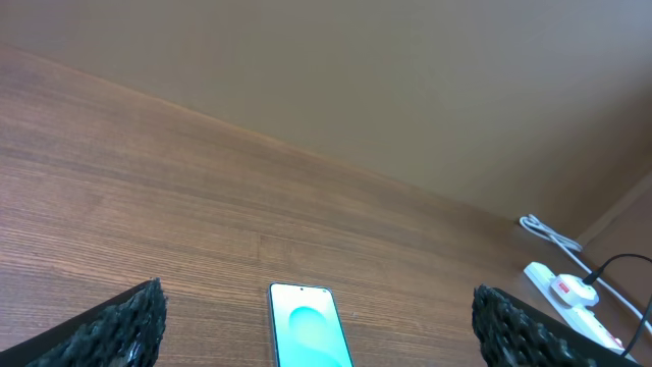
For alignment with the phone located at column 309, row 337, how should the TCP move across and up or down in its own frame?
Move the gripper 1.5 cm left and 17.9 cm down.
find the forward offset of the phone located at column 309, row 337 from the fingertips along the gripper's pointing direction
Something like 13.2 cm.
